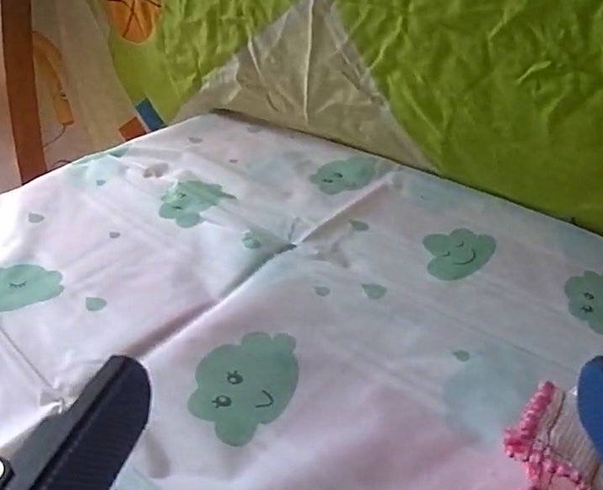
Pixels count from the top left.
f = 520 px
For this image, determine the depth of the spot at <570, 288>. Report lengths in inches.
11.9
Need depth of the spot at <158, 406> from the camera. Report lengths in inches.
8.4
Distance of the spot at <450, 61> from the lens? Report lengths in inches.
12.9
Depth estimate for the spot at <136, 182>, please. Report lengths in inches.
14.8
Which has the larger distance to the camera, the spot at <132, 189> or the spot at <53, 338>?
spot at <132, 189>
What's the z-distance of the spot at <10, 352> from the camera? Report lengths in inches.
8.9
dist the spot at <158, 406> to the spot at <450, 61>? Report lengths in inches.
11.1
